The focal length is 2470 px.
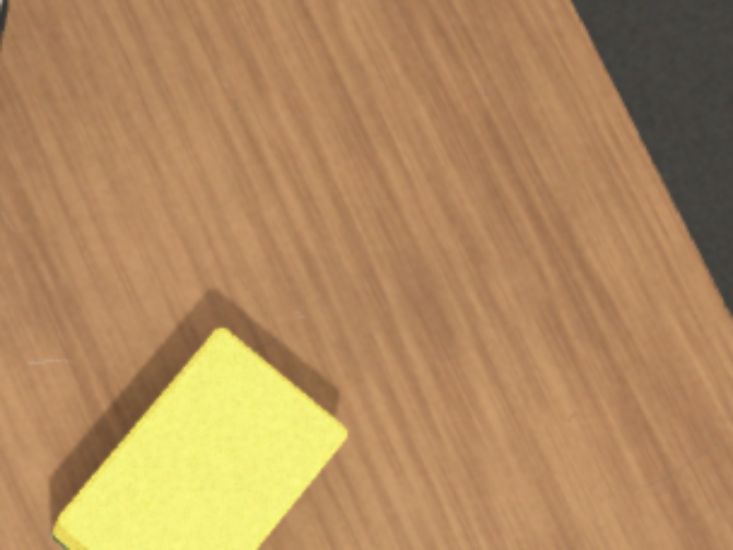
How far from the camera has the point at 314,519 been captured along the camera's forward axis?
935mm

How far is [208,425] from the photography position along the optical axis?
89.8cm

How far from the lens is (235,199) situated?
37.78 inches

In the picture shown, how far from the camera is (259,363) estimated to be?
0.907 m

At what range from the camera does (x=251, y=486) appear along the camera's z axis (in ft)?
2.938

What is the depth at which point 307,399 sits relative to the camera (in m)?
0.908

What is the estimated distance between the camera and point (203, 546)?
2.908ft
